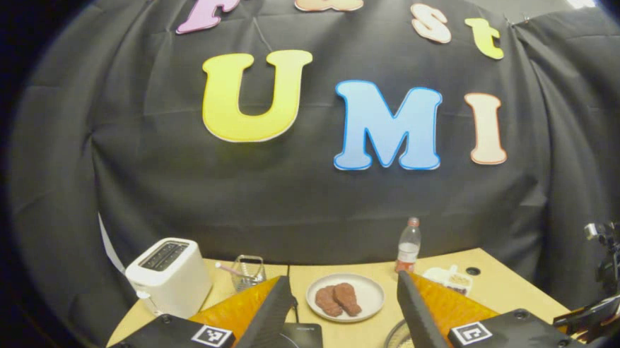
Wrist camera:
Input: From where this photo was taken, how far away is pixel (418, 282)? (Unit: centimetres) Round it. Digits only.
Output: 11
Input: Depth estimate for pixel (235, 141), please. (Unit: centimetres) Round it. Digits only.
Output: 67
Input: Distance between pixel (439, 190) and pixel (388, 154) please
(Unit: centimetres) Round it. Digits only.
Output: 24
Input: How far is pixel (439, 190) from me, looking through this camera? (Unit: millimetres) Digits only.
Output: 680
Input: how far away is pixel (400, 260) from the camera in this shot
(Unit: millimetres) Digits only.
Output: 583
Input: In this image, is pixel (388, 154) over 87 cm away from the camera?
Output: no
